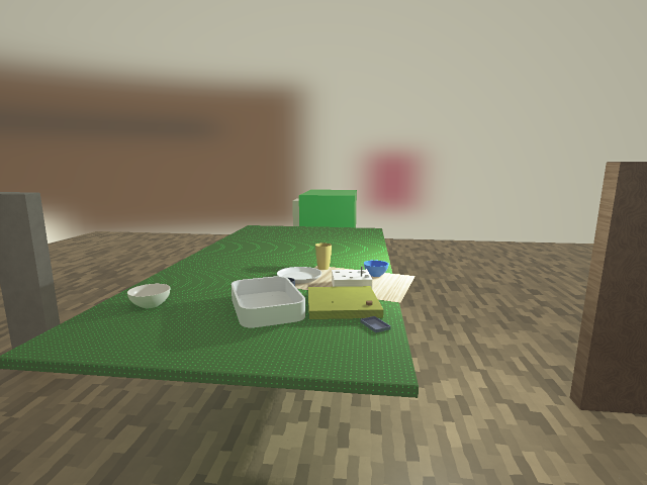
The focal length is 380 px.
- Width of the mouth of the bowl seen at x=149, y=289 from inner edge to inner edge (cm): 12.1
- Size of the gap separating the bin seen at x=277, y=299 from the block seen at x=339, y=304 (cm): 1.2
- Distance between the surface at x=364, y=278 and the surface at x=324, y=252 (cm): 29.5
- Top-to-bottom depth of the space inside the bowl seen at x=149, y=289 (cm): 5.1
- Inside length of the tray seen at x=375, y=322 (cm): 7.5
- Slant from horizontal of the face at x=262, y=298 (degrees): 0
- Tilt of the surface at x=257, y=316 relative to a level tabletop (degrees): 90
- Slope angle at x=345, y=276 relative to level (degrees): 2
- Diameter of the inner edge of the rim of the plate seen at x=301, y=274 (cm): 17.2
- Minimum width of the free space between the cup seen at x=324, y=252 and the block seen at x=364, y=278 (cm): 15.2
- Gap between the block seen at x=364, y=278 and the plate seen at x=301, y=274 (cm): 4.3
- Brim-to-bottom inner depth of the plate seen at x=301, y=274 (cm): 1.8
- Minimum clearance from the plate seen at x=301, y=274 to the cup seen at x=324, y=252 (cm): 5.8
